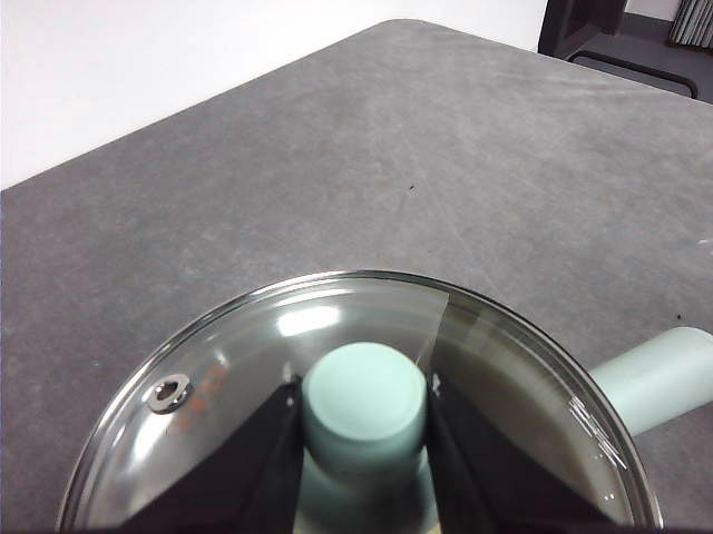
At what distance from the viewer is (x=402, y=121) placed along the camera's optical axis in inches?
22.57

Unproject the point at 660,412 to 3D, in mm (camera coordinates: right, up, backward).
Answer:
(116, -57, -200)

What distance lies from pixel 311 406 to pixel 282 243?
33.4cm

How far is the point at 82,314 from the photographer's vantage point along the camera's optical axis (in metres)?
0.367

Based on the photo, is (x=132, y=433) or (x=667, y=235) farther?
(x=667, y=235)

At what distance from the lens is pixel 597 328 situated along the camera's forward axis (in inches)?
14.41

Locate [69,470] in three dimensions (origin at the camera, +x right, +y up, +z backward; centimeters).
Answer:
(-16.7, -11.5, -28.7)

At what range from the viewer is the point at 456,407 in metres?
0.098

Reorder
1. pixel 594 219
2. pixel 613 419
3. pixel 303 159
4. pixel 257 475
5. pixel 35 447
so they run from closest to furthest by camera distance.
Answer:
pixel 257 475 < pixel 613 419 < pixel 35 447 < pixel 594 219 < pixel 303 159

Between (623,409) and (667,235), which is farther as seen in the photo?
(667,235)

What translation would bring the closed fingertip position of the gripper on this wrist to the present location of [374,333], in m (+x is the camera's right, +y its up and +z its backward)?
(0.003, 0.006, -0.056)

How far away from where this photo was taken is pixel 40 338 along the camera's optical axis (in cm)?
35.1

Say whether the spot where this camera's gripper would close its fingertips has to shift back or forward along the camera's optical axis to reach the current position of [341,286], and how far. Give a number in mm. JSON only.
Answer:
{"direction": "forward", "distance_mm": 62}

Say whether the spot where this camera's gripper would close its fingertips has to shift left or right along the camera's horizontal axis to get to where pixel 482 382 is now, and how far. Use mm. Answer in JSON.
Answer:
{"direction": "right", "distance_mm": 37}

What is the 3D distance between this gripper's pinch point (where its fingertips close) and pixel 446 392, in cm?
2.4

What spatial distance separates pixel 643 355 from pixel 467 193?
0.291m

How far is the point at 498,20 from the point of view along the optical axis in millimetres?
1069

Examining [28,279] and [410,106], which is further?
[410,106]

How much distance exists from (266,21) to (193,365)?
563 mm

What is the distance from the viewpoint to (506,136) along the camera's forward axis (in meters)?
0.555

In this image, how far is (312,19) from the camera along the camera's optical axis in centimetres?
67.3

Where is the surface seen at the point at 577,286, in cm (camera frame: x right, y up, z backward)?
(16.6, -1.5, -39.6)

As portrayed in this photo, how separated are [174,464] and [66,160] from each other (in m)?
0.461

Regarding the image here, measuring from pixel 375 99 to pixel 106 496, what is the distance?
0.545 metres

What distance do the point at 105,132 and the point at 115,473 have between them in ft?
1.552

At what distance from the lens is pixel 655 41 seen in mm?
2719

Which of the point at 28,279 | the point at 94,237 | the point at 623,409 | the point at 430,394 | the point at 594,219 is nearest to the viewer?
the point at 430,394
